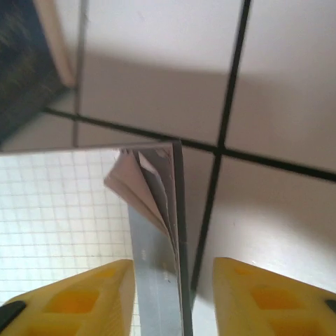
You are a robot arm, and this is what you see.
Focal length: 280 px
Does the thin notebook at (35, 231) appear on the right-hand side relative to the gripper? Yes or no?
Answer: No
